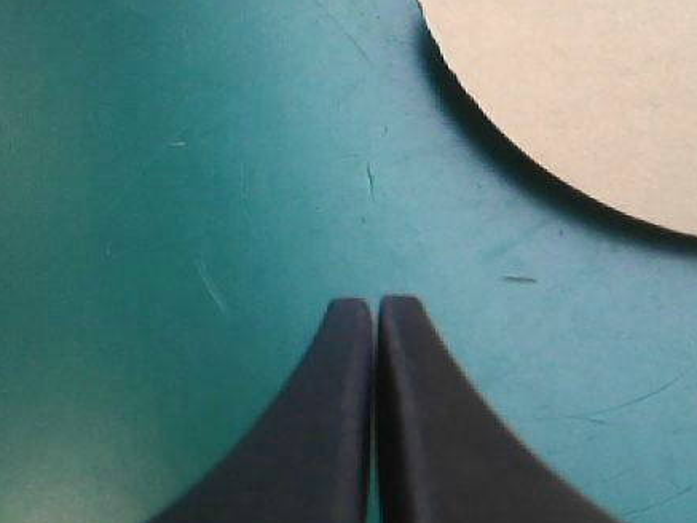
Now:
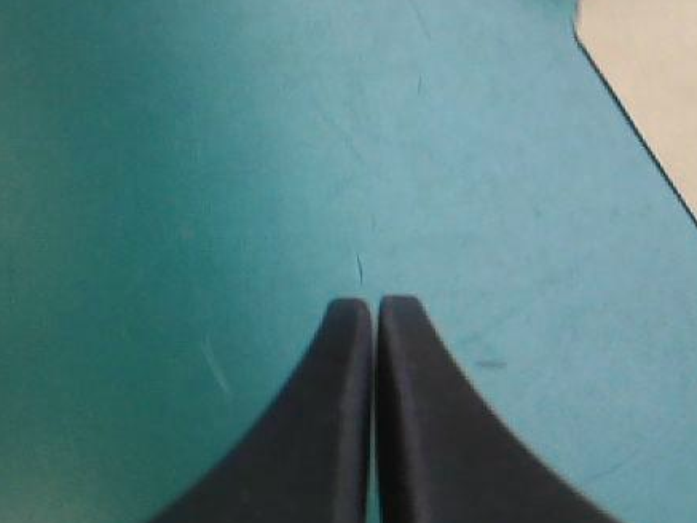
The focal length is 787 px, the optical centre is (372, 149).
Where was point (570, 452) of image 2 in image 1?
[607, 373]
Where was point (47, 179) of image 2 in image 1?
[23, 87]
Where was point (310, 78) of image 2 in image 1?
out of view
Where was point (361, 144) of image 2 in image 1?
[370, 45]
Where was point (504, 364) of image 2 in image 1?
[533, 280]
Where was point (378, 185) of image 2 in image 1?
[390, 90]
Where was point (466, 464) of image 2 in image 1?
on the gripper
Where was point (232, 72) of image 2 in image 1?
out of view
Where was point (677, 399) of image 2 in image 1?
out of view
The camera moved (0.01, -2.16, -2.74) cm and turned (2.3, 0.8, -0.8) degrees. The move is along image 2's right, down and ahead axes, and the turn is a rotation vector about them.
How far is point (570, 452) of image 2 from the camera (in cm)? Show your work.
In image 1: (607, 373)
Lens distortion: small
Without the rotation = (607, 373) rotated by (-2.3, -0.8, 0.8) degrees = (595, 410)
Shift in y = 410 - 452 = -42 px
Pixels from centre = 410 - 149 = 261 px
Depth = (focal length * move down - pixels from centre * move ahead) / shift = (787 * (-2.16) - 261 * (-2.74)) / (-42) = (-1699.92 - (-715.14)) / (-42) = -984.78 / (-42) = 23.4 cm
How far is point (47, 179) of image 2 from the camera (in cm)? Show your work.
In image 1: (23, 87)
Lens distortion: small
Without the rotation = (23, 87) rotated by (-2.3, -0.8, 0.8) degrees = (11, 113)
Shift in y = 113 - 179 = -66 px
Pixels from centre = 113 - 149 = -36 px
Depth = (focal length * move down - pixels from centre * move ahead) / shift = (787 * (-2.16) - (-36) * (-2.74)) / (-66) = (-1699.92 - 98.64) / (-66) = -1798.56 / (-66) = 27.3 cm
